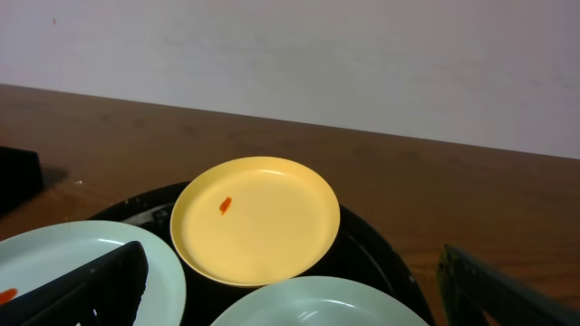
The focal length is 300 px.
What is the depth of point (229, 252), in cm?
30.2
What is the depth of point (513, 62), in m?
0.496
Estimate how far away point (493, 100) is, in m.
0.530
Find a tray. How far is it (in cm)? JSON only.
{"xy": [361, 259], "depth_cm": 30.8}
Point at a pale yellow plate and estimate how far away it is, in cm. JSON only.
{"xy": [250, 245], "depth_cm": 30.8}
